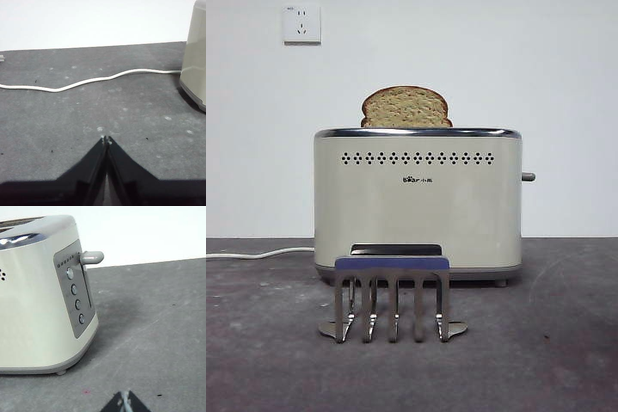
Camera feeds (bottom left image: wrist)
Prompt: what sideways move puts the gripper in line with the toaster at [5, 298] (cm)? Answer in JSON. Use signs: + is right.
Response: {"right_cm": -13.2}

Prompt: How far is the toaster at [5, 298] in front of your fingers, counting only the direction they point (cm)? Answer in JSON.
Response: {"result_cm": 19.7}

